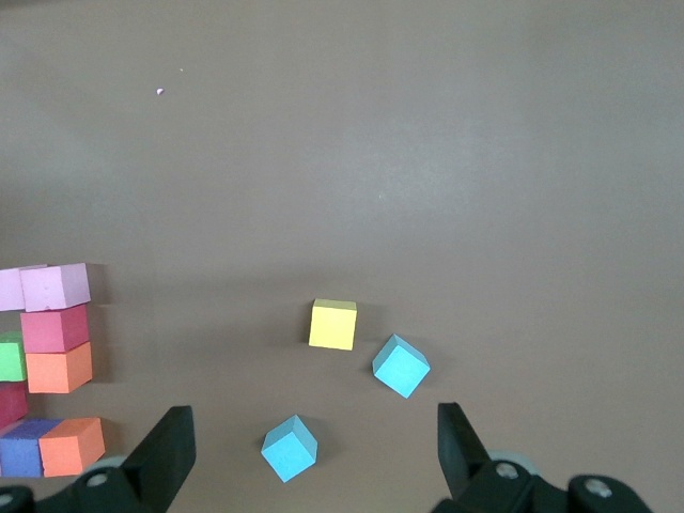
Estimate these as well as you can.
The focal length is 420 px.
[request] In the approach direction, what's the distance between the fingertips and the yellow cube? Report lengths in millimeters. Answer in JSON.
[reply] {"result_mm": 423}
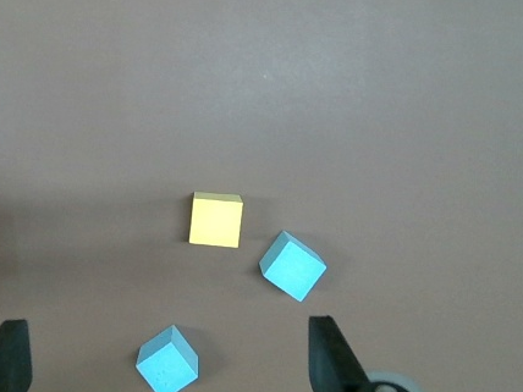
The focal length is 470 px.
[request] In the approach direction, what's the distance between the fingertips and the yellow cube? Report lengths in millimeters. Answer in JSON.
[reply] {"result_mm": 433}
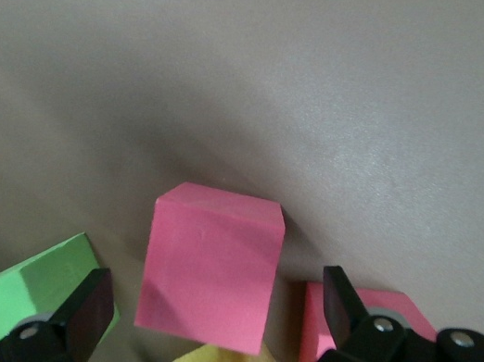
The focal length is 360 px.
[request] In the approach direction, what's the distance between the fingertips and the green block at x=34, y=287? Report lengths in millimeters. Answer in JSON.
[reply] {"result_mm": 7}
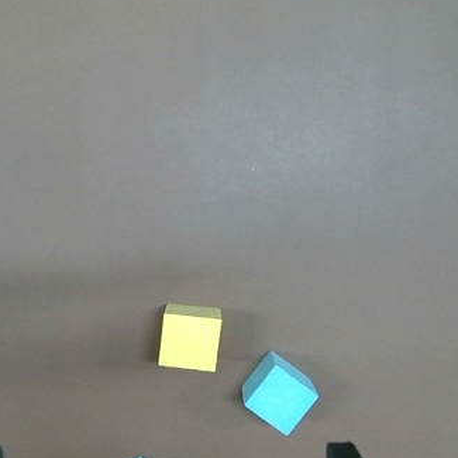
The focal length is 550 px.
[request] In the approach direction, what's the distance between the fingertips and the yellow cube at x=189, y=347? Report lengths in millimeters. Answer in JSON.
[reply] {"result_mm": 422}
